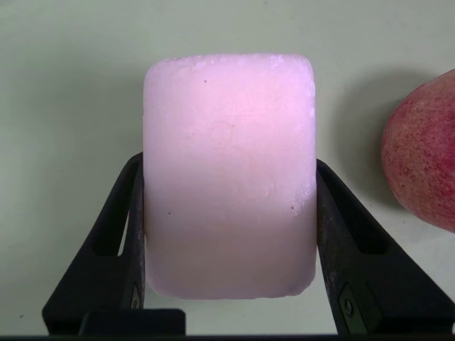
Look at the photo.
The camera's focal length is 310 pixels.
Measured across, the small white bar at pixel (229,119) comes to 6.2 cm.
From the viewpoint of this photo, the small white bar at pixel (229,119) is 10.6 cm away.
